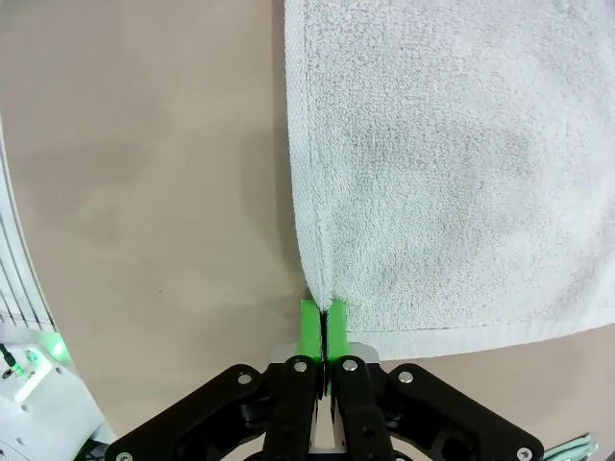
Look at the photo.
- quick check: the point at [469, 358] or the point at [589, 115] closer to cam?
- The point at [589, 115]
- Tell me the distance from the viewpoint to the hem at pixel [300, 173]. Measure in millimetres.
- Roughly 127 millimeters
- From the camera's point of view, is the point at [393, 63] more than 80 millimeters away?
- Yes
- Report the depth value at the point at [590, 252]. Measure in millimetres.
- Roughly 144 millimeters
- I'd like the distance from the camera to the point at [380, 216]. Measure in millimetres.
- Roughly 130 millimeters
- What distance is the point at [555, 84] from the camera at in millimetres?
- Roughly 113 millimeters
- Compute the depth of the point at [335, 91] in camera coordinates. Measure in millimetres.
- Roughly 119 millimeters
